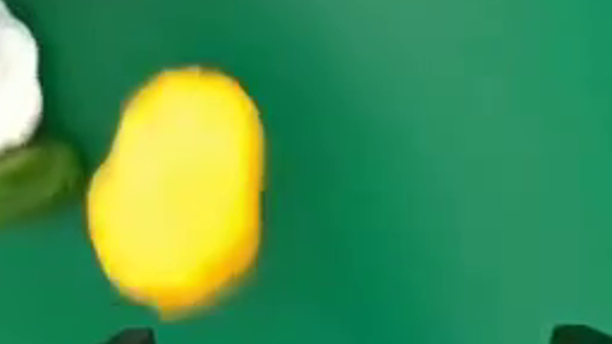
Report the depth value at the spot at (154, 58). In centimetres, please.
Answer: 23.8 centimetres
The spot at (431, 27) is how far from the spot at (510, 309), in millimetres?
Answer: 93 millimetres
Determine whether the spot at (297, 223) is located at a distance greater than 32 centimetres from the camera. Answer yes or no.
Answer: no
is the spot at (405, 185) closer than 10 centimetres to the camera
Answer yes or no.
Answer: no
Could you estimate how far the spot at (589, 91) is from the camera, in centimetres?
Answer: 24.3 centimetres
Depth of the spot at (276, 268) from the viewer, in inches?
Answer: 9.7 inches
